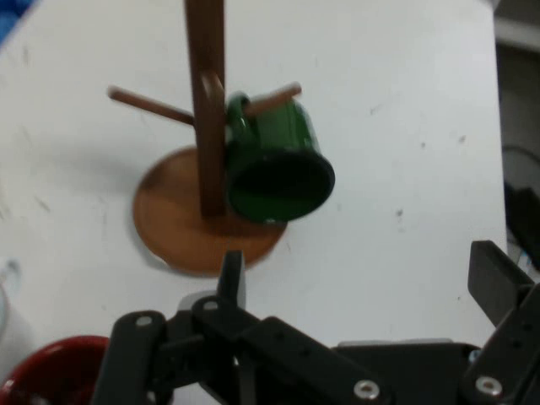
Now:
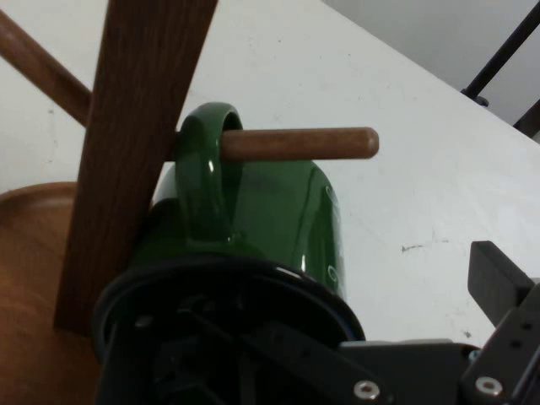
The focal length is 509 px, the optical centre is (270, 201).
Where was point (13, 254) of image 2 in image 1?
[168, 193]
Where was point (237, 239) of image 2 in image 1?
[264, 145]
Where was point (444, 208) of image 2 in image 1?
[393, 75]
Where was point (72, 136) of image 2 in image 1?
[159, 126]
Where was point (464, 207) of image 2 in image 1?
[407, 67]
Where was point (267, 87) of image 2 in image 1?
[251, 42]
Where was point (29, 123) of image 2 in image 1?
[136, 128]
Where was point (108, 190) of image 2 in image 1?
[209, 146]
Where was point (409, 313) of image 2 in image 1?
[382, 149]
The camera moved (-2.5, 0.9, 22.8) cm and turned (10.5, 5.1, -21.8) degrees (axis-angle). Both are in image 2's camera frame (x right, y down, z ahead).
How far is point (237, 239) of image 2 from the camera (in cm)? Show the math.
Match in image 1: (264, 145)
Lens distortion: small
Without the rotation = (264, 145) rotated by (-10.5, -5.1, 21.8) degrees = (223, 230)
Shift in x = 223 - 237 = -14 px
Pixels from centre = 223 - 270 = -47 px
Depth = (focal length · move right - pixels from centre · move ahead) / shift = (509 · (-2.5) - (-47) · 22.8) / (-14) = (-1272.5 - (-1071.6)) / (-14) = -200.9 / (-14) = 14.3 cm
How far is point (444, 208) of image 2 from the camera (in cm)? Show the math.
Match in image 1: (393, 75)
Lens distortion: small
Without the rotation = (393, 75) rotated by (-10.5, -5.1, 21.8) degrees = (364, 214)
Shift in x = 364 - 444 = -80 px
Pixels from centre = 364 - 270 = 94 px
Depth = (focal length · move right - pixels from centre · move ahead) / shift = (509 · (-2.5) - 94 · 22.8) / (-80) = (-1272.5 - 2143.2) / (-80) = -3415.7 / (-80) = 42.7 cm
